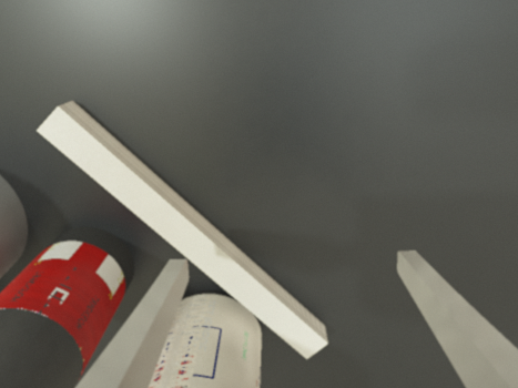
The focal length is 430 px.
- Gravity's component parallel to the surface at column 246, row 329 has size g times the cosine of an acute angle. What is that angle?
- 0°.
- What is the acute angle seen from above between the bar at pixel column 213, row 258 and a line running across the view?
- 46°.
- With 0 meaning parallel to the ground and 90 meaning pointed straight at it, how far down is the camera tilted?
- 68°.
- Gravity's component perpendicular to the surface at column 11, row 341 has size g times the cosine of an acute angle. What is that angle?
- 69°.
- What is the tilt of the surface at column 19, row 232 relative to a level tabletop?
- 88°.
